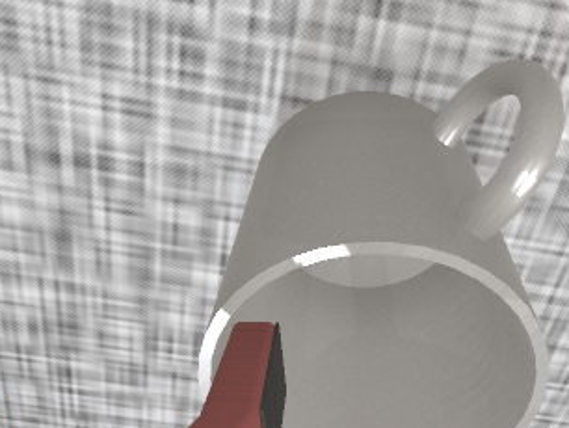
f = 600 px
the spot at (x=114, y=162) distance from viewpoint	23.3 cm
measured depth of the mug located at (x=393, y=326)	22.1 cm
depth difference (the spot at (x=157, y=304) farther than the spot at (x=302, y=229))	13.0 cm
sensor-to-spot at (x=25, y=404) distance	30.5 cm
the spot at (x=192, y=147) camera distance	22.6 cm
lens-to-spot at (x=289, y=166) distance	17.4 cm
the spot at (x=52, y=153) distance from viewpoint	23.4 cm
